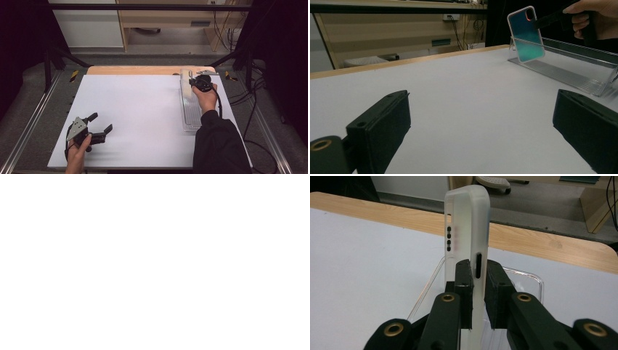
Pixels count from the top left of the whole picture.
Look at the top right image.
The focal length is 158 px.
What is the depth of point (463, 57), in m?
0.50
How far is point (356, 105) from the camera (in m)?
0.25
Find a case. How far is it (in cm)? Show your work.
Pixel: (526, 34)
Opposite edges: (511, 37), (538, 31)
Size in the image = sqrt((538 - 511)^2 + (37 - 31)^2) = 28 px
Actual size: about 7.3 cm
Depth = focal length * actual size / size in the image = 158 * 7.3 / 28 = 41.2 cm
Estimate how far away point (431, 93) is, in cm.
29.8
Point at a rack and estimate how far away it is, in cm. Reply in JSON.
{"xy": [564, 74], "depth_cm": 41.6}
